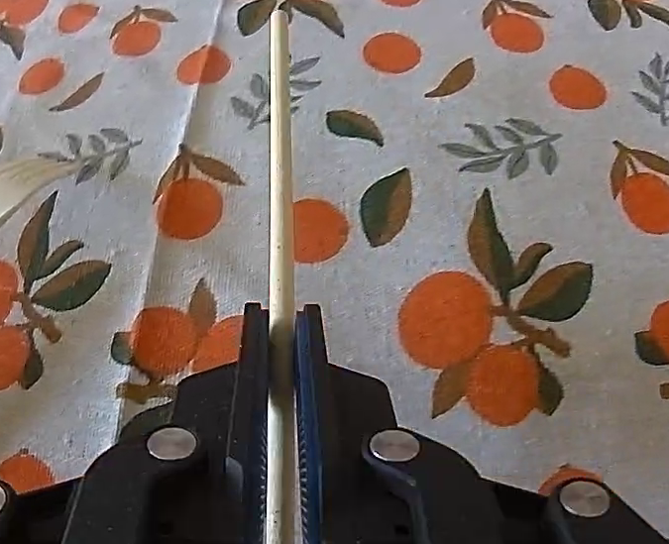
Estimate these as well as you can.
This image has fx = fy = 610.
the depth at the orange-print tablecloth @ (533, 62)? -> Around 19.9 cm.
how much deeper in the frame is point (220, 171) than point (634, 334) -> I'd say 3.6 cm.
What's the spatial distance between the orange-print tablecloth @ (533, 62) and point (220, 171)? -> Somewhere around 11.6 cm.
Between point (392, 111) and point (363, 502), what's the distance? -> It's about 14.1 cm.
